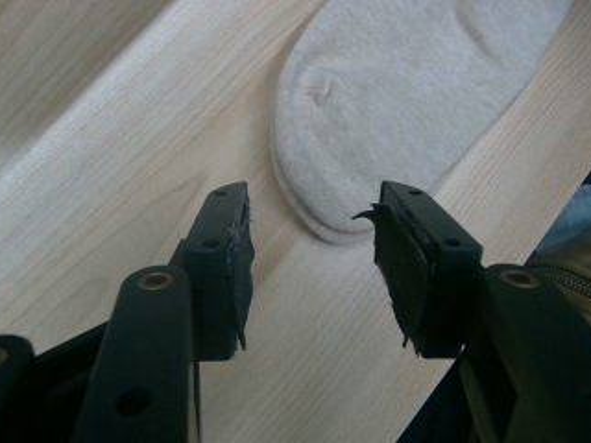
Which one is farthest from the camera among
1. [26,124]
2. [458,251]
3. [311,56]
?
[311,56]

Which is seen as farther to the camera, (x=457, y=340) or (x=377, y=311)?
(x=377, y=311)

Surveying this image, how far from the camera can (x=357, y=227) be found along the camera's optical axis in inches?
6.23

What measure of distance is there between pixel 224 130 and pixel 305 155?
0.032 meters

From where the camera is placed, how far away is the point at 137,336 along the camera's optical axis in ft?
0.197

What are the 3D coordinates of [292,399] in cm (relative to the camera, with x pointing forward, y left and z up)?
(15.1, 0.1, -6.7)

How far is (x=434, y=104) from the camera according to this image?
0.547 feet

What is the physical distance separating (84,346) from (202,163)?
0.089m

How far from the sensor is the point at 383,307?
0.160 m

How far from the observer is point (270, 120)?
0.152 meters

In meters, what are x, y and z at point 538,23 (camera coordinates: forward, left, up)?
(0.179, -0.107, 0.088)

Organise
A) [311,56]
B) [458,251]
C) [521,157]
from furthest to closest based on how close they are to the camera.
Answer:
[521,157] → [311,56] → [458,251]

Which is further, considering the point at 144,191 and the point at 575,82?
the point at 575,82

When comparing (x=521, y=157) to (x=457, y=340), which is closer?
(x=457, y=340)

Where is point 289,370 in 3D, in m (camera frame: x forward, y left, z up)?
(0.151, 0.002, -0.056)

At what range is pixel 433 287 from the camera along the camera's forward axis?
0.257ft

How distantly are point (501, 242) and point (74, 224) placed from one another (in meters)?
0.168

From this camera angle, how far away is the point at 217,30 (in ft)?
0.486

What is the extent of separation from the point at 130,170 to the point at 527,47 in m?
0.174

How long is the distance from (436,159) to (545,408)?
12.9 centimetres

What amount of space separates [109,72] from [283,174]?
71 mm

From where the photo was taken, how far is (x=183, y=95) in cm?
14.5

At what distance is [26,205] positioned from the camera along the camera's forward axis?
0.132 meters
